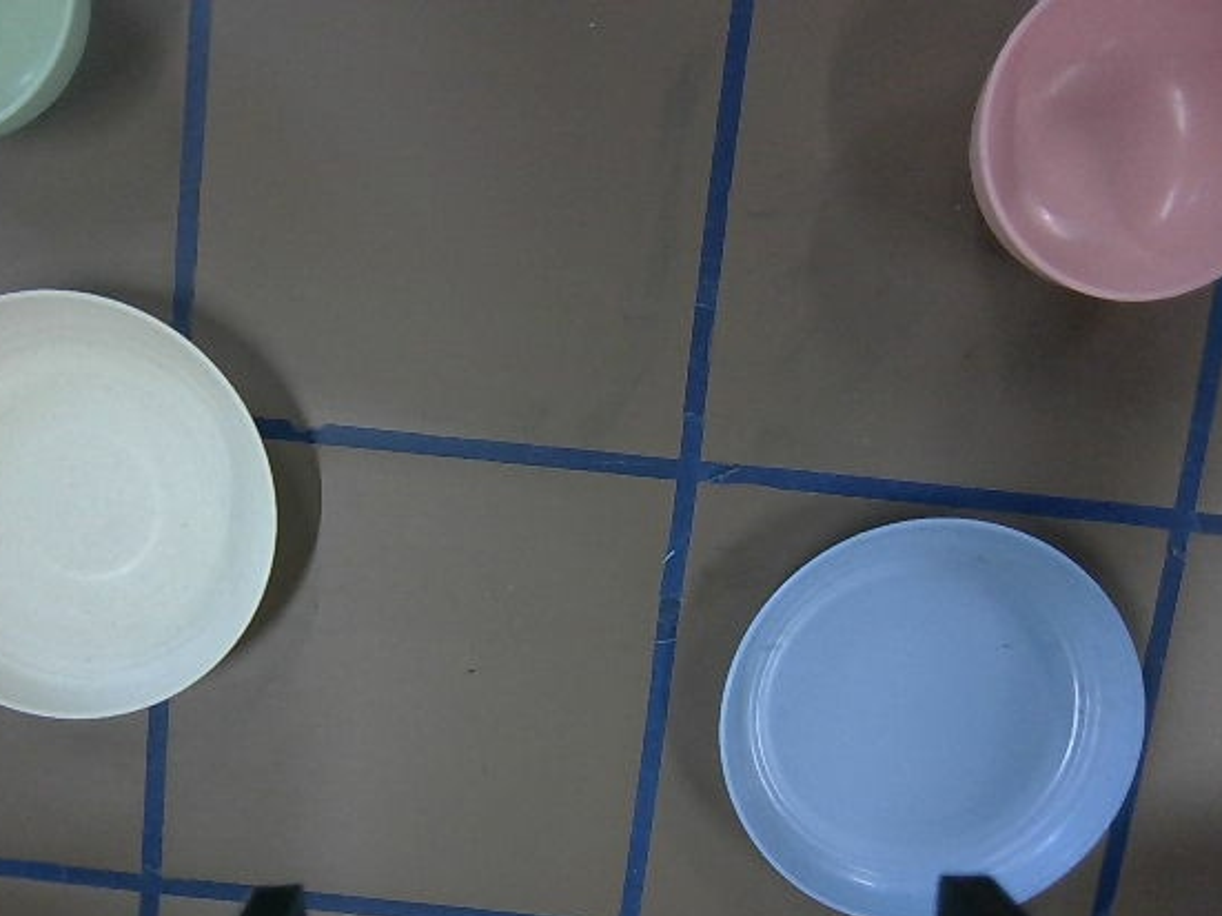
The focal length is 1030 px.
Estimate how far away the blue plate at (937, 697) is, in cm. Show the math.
True size ≈ 20.1 cm
Edge pixels: (725, 775), (1138, 663)
Size in the image = √((1138 − 725)² + (775 − 663)²) = 428 px
Depth = focal length × true size / size in the image = 1030 × 20.1 / 428 = 48.4 cm
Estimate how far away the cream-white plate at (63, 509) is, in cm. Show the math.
True size ≈ 19.9 cm
Edge pixels: (64, 293), (64, 717)
Size in the image = 717 − 293 = 424 px
Depth = focal length × true size / size in the image = 1030 × 19.9 / 424 = 48.3 cm
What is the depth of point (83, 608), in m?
0.505
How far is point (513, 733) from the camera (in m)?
0.518
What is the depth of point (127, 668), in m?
0.503
